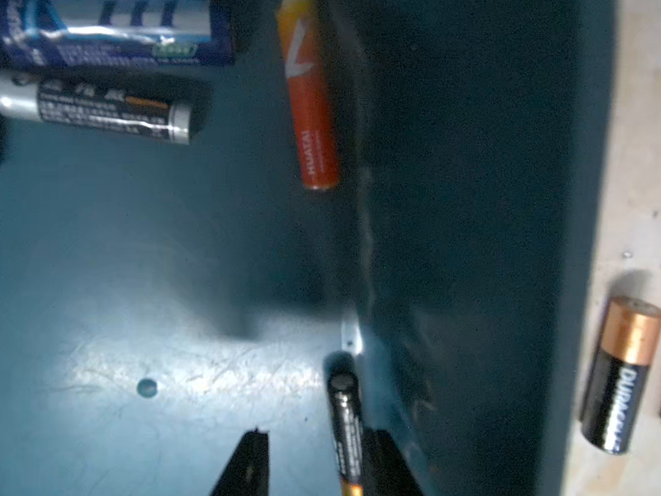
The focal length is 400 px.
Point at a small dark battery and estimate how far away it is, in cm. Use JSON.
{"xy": [632, 327], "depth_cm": 12.6}
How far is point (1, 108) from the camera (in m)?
0.092
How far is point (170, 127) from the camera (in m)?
0.095
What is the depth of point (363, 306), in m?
0.121
